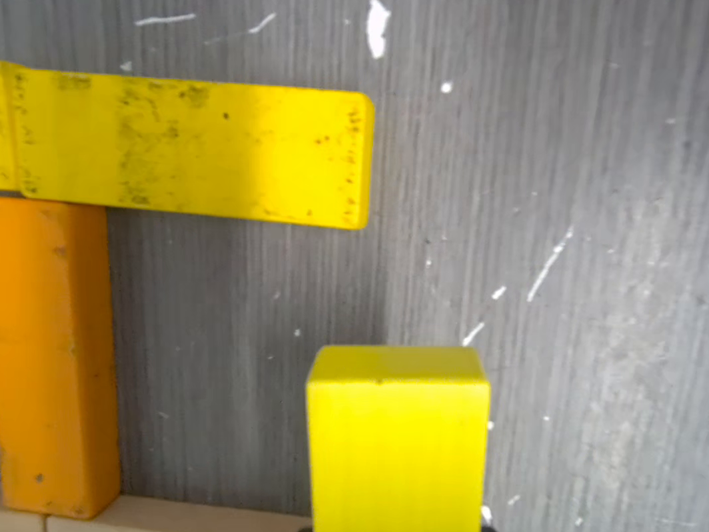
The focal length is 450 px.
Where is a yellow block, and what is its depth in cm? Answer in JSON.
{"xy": [399, 460], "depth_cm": 7.4}
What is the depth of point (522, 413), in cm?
12.7
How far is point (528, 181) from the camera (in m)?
0.116
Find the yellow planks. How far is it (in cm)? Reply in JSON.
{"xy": [49, 141], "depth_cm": 11.3}
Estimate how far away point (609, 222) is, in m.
0.116
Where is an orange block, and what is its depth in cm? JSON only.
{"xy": [49, 357], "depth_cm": 12.4}
